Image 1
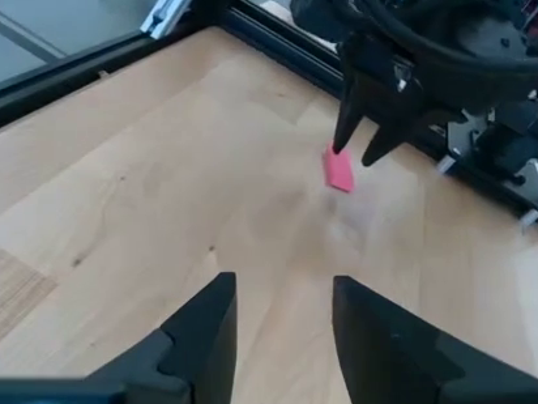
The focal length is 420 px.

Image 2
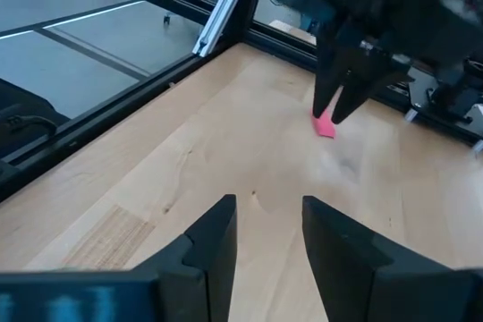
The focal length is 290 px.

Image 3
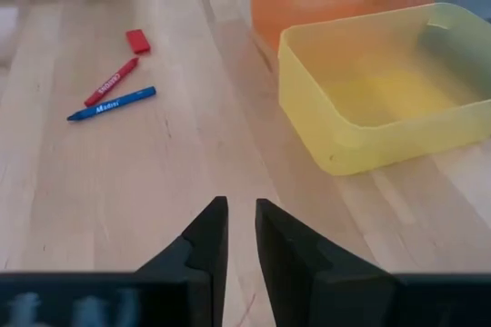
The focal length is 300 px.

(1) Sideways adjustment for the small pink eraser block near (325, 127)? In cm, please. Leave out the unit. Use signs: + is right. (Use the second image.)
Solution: 8.7
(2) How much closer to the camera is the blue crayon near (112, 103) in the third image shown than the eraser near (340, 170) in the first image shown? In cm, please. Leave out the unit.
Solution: 8.0
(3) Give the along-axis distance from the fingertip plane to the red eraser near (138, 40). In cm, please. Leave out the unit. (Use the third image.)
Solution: 28.6
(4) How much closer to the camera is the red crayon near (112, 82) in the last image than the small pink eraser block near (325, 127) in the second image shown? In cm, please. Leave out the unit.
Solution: 5.6
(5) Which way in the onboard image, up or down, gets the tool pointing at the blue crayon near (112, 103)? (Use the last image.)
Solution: up
